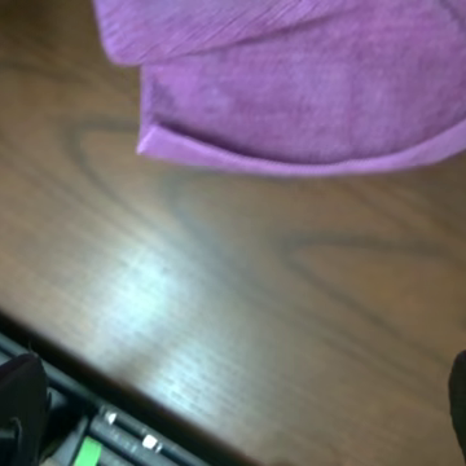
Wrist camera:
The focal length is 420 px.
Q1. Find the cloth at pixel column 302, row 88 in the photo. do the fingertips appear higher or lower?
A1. Lower

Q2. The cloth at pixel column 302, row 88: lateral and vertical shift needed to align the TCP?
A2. Right: 4.0 centimeters, then up: 4.0 centimeters

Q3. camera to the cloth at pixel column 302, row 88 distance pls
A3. Around 29.1 centimeters

